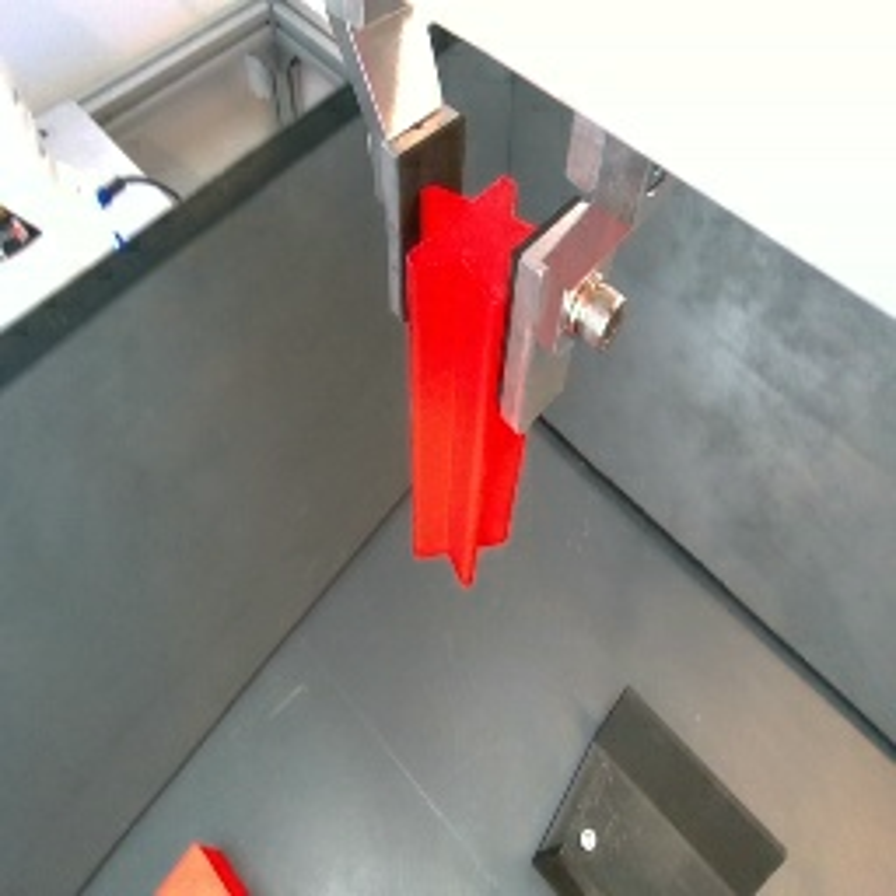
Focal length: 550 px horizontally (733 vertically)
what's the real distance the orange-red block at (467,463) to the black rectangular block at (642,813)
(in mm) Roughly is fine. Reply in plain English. In the real scene, the orange-red block at (467,463) and the black rectangular block at (642,813) are separated by 321 millimeters, point to point.
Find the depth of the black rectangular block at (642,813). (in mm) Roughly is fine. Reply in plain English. Along the camera's viewing axis, the black rectangular block at (642,813) is 375 millimeters out.
